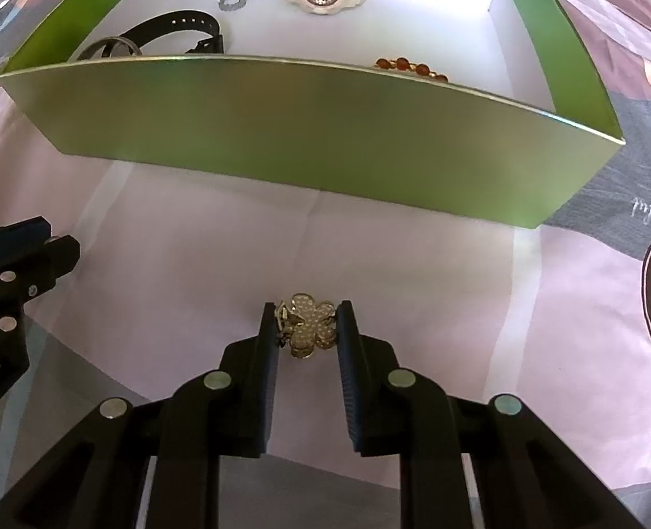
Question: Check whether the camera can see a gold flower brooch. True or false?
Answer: True.

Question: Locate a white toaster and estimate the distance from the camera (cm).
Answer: This image doesn't seem to have a white toaster in it.

